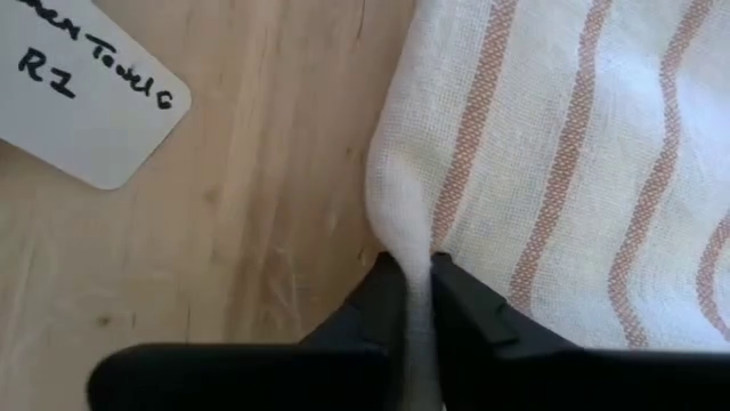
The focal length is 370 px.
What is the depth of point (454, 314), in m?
0.071
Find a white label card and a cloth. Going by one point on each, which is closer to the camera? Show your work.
White label card: pixel (79, 93), depth ≈ 8.1 cm
Cloth: pixel (570, 148), depth ≈ 10.9 cm
Comparison: 8.1 < 10.9
Closer to the camera: white label card
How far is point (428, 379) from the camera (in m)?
0.083
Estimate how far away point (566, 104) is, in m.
0.109
